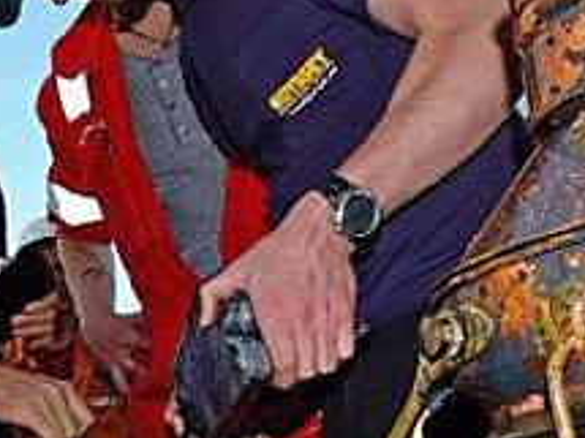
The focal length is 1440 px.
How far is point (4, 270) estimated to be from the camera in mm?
2860

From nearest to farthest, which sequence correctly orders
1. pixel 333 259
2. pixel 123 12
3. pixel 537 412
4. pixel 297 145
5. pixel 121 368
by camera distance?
pixel 537 412 < pixel 333 259 < pixel 297 145 < pixel 123 12 < pixel 121 368

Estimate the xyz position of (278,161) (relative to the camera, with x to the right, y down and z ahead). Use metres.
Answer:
(-0.02, -0.07, 1.83)

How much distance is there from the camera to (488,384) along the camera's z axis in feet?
3.49

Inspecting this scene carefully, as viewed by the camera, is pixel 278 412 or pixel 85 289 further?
pixel 85 289

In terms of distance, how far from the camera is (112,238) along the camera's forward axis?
2.77m

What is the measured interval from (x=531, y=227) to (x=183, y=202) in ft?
5.55

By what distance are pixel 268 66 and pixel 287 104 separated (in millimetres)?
53

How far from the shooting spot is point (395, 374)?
1.72m

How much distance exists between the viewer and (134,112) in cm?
273

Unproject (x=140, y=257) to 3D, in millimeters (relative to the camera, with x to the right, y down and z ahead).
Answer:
(-285, 71, 2681)

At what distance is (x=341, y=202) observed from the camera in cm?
134

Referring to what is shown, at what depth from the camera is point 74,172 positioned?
9.36ft

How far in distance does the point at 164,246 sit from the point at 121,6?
66cm

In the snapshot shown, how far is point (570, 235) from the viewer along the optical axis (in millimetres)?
1002

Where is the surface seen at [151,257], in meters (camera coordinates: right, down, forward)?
(-0.26, 0.07, 2.67)

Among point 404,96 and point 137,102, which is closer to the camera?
point 404,96

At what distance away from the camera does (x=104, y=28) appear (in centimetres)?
269

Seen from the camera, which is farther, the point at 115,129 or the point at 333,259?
the point at 115,129

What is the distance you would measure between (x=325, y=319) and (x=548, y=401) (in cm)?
35

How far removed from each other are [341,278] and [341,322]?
46 mm

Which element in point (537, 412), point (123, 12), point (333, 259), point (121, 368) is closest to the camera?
point (537, 412)

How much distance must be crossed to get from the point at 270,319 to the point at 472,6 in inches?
19.1
